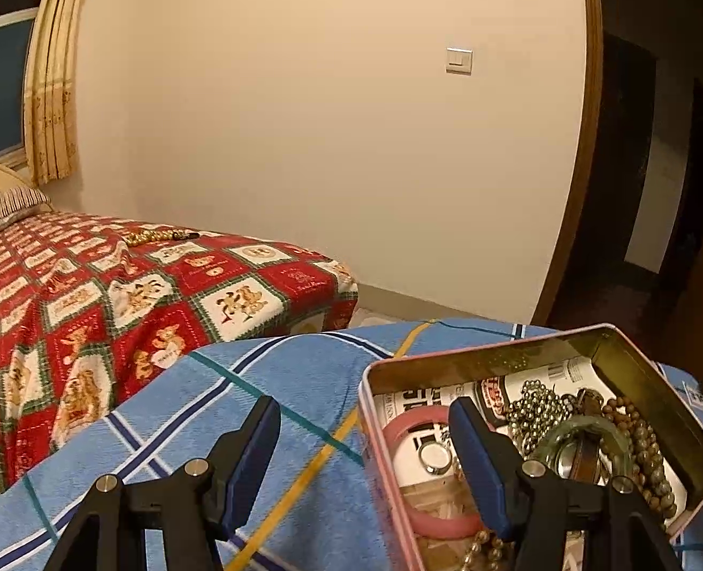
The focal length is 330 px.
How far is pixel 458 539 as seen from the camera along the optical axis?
11.1cm

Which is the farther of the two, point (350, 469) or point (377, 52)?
point (377, 52)

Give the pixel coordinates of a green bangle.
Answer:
(585,427)

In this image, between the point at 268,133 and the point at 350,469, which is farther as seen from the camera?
the point at 268,133

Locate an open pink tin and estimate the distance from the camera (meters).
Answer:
[379, 457], 0.116 meters

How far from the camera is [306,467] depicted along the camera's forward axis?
0.477 feet

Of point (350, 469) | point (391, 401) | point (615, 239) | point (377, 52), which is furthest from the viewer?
point (615, 239)

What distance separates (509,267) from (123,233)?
1.18 metres

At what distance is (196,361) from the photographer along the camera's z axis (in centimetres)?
20.0

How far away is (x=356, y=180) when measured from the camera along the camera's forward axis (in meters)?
1.20

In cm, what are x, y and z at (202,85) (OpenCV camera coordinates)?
(-71.2, -97.6, 124.9)

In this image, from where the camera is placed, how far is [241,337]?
270mm

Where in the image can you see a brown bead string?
[643,446]

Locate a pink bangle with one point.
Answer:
[413, 425]

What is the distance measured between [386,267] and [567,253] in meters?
0.71

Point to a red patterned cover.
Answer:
[66,313]

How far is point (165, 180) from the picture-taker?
62.39 inches

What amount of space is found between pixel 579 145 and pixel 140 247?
1.21 m

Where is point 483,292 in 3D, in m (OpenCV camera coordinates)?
(0.502, 0.019, 1.189)

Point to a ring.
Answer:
(437, 457)

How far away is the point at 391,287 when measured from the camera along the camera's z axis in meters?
1.34

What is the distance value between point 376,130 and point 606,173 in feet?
6.72

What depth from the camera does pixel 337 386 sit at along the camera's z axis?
0.19 m
